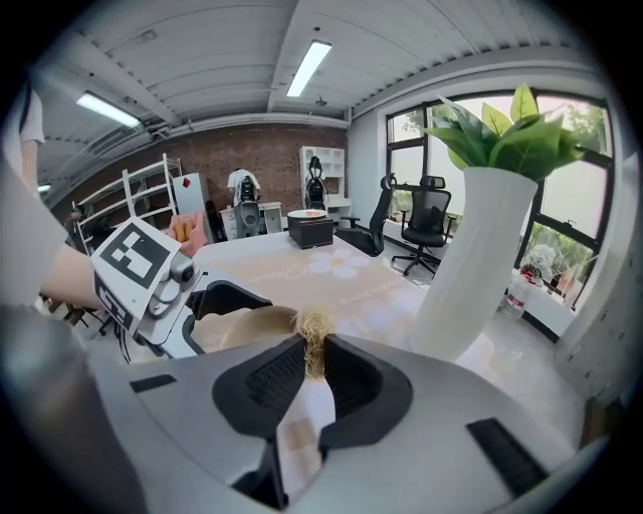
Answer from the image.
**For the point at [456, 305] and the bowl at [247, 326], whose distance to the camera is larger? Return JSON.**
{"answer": "bowl at [247, 326]"}

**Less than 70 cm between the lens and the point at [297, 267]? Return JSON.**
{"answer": true}

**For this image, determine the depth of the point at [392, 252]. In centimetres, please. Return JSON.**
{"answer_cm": 238.5}

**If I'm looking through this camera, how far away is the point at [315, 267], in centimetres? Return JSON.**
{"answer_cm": 40.7}

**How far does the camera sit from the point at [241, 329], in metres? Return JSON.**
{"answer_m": 0.182}

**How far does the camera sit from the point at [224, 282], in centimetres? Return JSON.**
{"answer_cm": 18.1}

